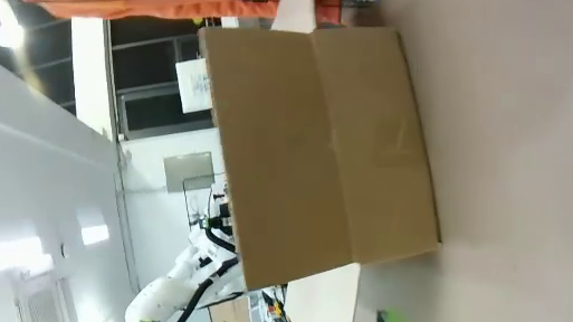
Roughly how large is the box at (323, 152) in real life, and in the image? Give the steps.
True size: about 23.8 cm
Edges: (302, 33), (343, 264)
Size in the image = sqrt((343 - 302)^2 + (264 - 33)^2) = 235 px
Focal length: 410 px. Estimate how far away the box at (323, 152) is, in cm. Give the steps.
Depth = focal length * true size / size in the image = 410 * 23.8 / 235 = 41.5 cm
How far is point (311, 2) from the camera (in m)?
0.40
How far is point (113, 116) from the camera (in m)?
5.17
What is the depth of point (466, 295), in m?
0.36
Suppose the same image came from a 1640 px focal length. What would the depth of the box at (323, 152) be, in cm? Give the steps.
Depth = focal length * true size / size in the image = 1640 * 23.8 / 235 = 166.1 cm
